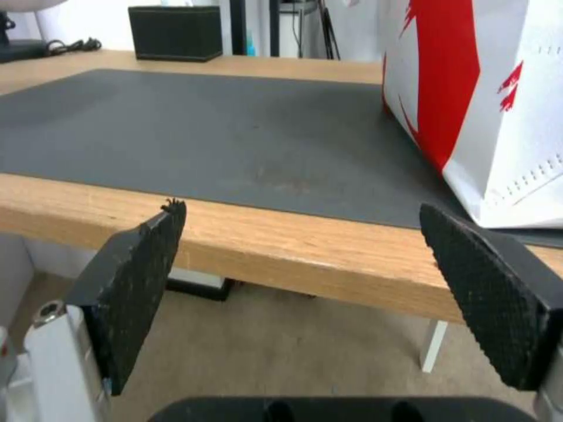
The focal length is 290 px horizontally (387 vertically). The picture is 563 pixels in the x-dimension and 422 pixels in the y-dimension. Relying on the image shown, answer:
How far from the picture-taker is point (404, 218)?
249 mm

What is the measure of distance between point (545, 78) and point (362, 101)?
0.999 ft

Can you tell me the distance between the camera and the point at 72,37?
3.084ft

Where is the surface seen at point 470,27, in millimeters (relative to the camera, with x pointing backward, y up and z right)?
(-205, 99, 136)

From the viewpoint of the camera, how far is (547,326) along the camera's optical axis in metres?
0.069

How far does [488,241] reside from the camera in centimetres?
9.1

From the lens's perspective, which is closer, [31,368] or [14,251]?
[31,368]

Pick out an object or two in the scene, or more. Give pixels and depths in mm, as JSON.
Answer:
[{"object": "mat", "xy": [206, 134], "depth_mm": 376}, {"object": "box", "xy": [175, 32], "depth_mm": 727}, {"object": "bag", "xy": [487, 99], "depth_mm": 204}]

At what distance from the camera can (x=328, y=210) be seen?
0.257m

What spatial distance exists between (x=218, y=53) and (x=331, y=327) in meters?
0.853

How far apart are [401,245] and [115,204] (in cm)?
25.7

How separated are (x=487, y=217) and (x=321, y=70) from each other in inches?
20.66

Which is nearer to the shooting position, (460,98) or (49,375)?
(49,375)

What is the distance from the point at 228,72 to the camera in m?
0.657

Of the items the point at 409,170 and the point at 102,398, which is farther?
the point at 409,170

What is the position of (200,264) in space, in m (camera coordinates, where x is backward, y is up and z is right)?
(-0.241, -0.035, -0.068)

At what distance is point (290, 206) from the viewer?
0.857 ft

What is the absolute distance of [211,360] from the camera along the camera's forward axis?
1.037 m
